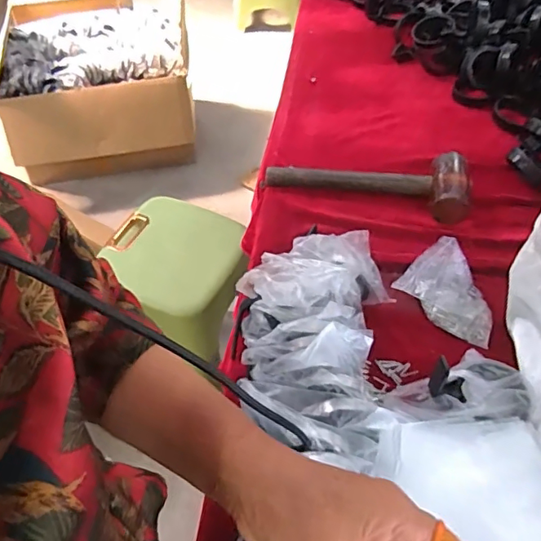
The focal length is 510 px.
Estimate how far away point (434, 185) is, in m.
0.742
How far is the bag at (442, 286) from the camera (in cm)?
64.8
